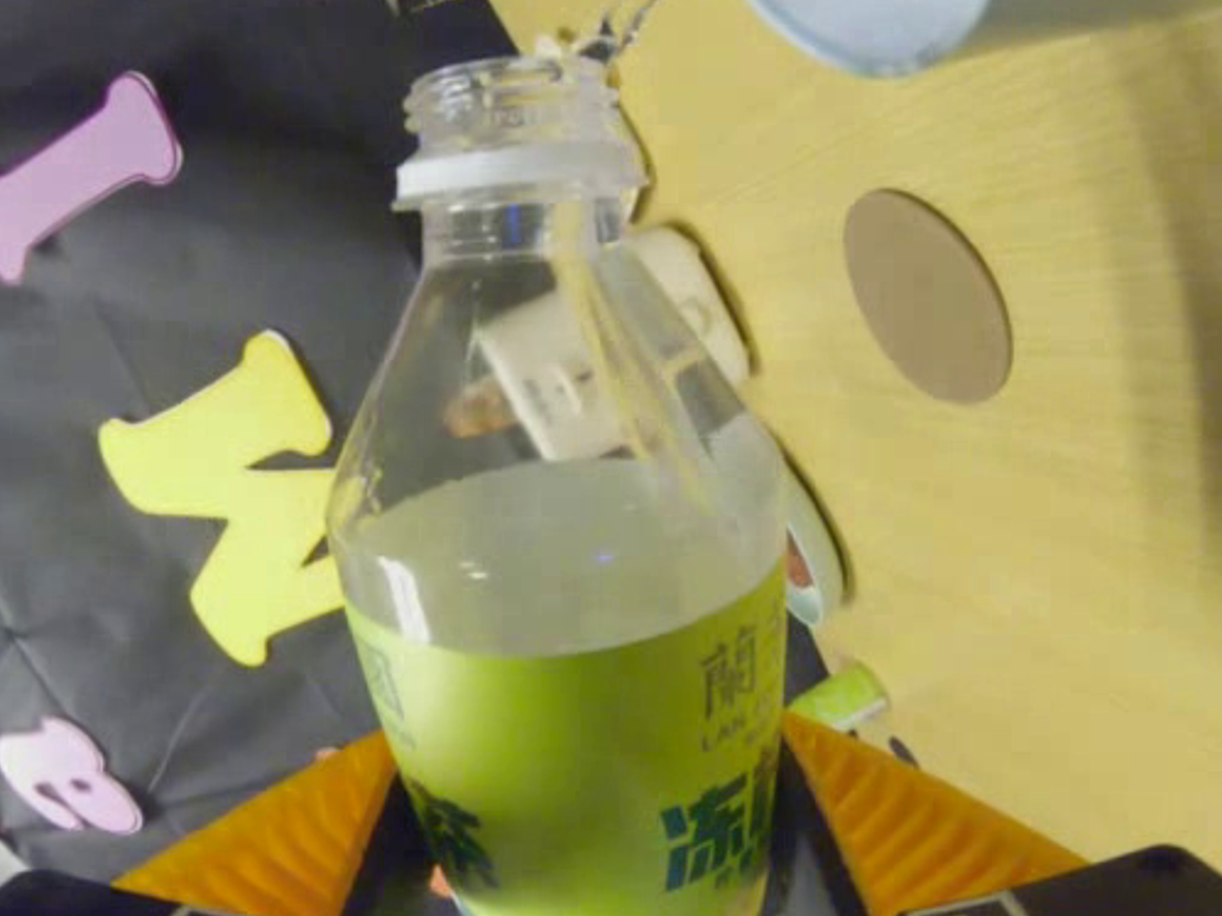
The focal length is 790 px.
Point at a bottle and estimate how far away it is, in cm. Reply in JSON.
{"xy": [552, 522], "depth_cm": 7.8}
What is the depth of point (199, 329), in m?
0.735
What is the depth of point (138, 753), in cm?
80.0
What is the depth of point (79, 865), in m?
0.824
